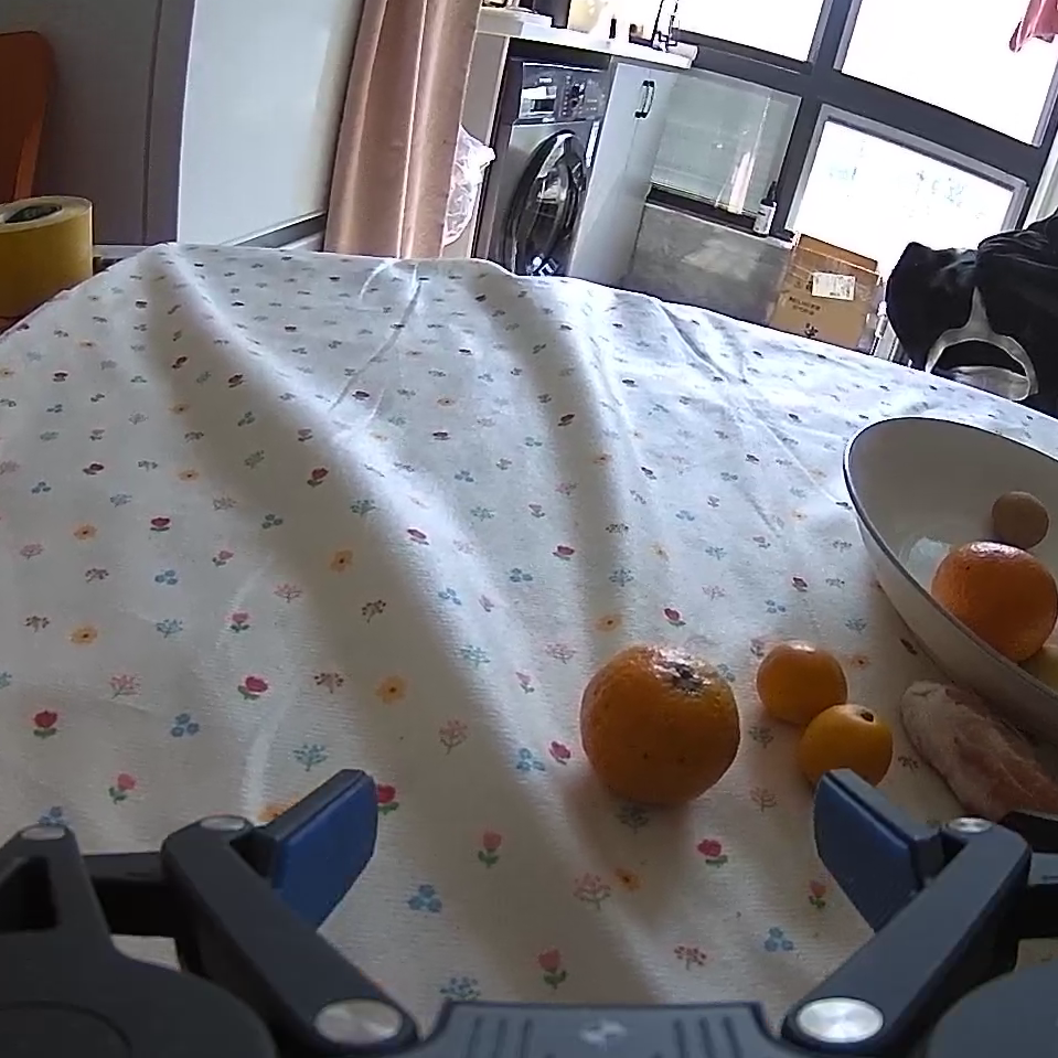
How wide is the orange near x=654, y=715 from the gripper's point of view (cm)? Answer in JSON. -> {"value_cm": 3.9}
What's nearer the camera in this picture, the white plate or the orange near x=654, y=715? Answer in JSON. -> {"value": "orange"}
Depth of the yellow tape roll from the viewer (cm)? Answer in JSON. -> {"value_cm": 33.4}
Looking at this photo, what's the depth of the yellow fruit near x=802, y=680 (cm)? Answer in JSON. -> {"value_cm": 22.7}
